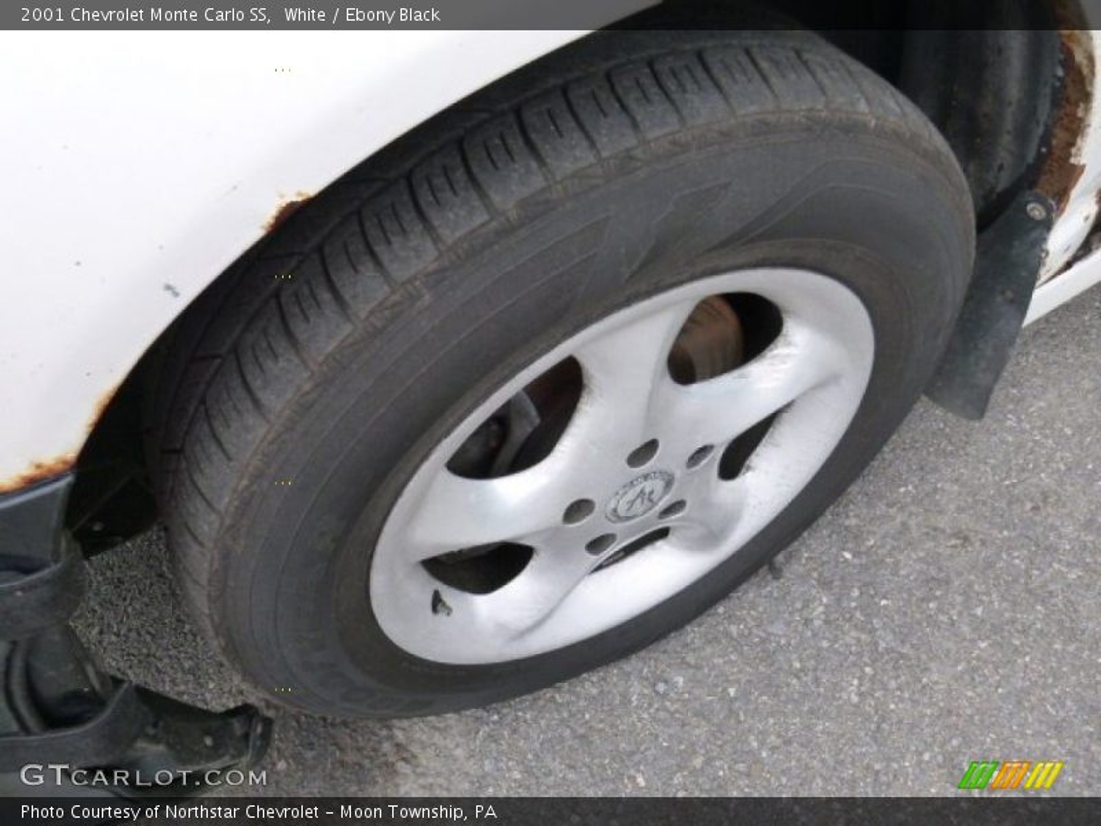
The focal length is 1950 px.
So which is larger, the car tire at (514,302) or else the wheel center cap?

the car tire

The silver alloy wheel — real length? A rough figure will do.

~0.5m

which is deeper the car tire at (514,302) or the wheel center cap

the wheel center cap

